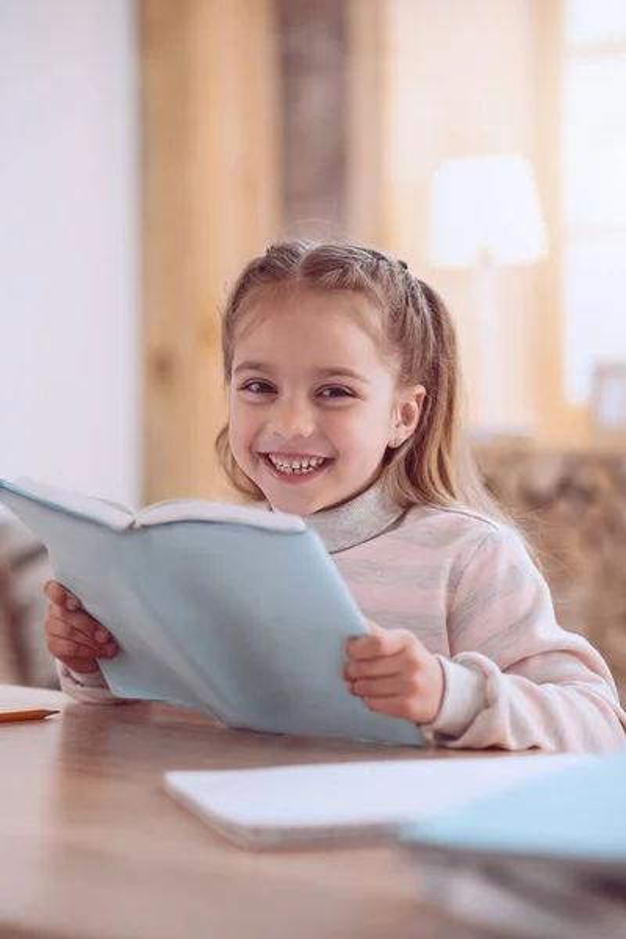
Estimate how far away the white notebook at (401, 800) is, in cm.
119.9
